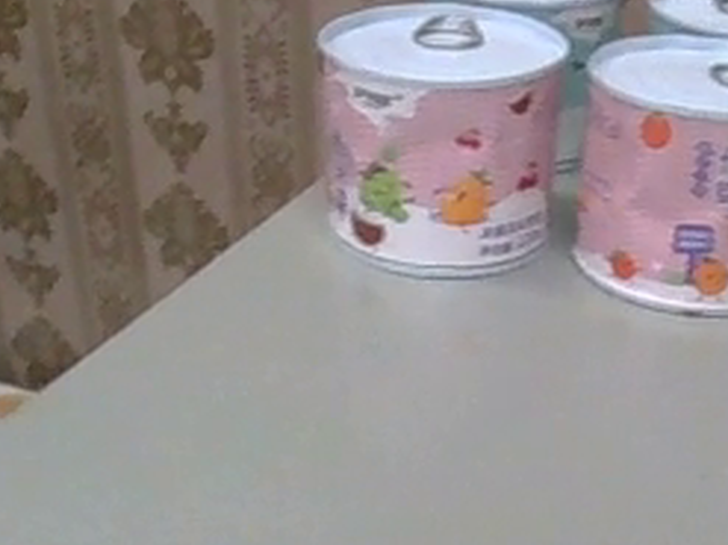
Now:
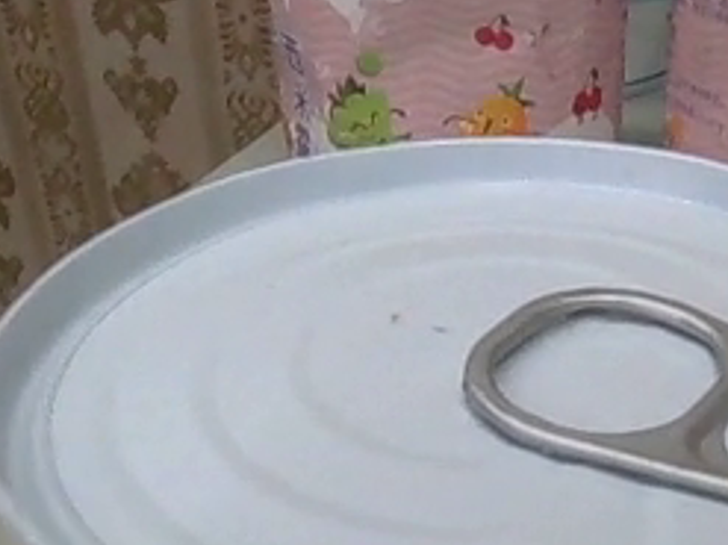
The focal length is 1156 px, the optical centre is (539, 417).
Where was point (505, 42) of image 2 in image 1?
[475, 145]
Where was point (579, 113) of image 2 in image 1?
[521, 189]
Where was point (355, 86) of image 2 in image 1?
[379, 167]
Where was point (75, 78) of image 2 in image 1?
[119, 117]
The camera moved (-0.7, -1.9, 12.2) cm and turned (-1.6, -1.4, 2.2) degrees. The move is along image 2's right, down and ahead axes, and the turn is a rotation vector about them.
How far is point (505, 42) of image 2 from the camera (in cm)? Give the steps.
Same point in image 1: (475, 145)
Lens distortion: small
With the camera's turn undone = (475, 145) rotated by (1.6, 1.4, -2.2) degrees = (492, 113)
Parallax in y = 113 − 42 = 71 px
Pixels from centre = 113 − 417 = -304 px
Depth = (focal length × move down − pixels from centre × move ahead) ÷ parallax = (1156 × (-1.9) − (-304) × 12.2) ÷ 71 = (-2196.4 − (-3708.8)) ÷ 71 = 1512.4 ÷ 71 = 21.3 cm
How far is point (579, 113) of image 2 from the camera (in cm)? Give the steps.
Same point in image 1: (521, 189)
Lens distortion: small
With the camera's turn undone = (521, 189) rotated by (1.6, 1.4, -2.2) degrees = (540, 156)
Parallax in y = 156 − 113 = 43 px
Pixels from centre = 156 − 417 = -261 px
Depth = (focal length × move down − pixels from centre × move ahead) ÷ parallax = (1156 × (-1.9) − (-261) × 12.2) ÷ 43 = (-2196.4 − (-3184.2)) ÷ 43 = 987.8 ÷ 43 = 23.0 cm
